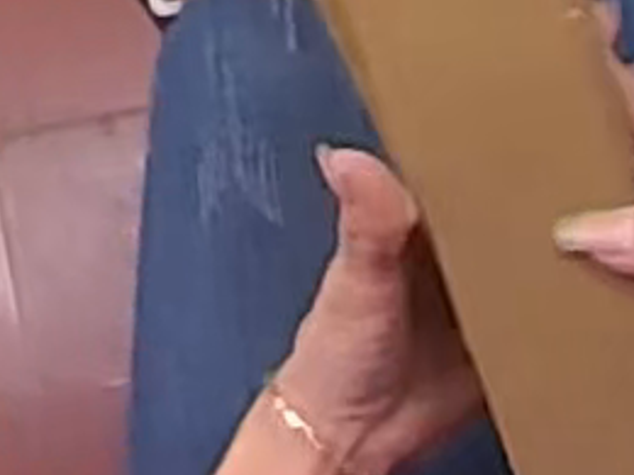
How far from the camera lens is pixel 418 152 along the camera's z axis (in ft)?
1.499

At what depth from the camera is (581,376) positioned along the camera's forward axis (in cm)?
45.6

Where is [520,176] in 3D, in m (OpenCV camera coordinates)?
(0.055, -0.016, 0.453)

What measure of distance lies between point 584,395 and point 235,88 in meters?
0.284

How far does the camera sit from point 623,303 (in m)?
0.451

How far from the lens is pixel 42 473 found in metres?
1.258

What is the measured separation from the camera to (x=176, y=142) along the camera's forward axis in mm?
702

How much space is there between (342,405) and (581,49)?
0.423ft

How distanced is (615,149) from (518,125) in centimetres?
2.8

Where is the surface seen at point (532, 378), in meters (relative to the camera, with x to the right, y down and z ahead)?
(0.059, 0.038, 0.458)

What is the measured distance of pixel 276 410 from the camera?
51.1cm

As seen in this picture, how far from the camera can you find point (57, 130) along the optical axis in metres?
1.257

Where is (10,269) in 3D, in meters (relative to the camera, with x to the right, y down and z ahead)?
(-0.230, 0.024, 1.265)

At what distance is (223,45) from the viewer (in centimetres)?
71.5

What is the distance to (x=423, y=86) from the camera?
45.5 cm
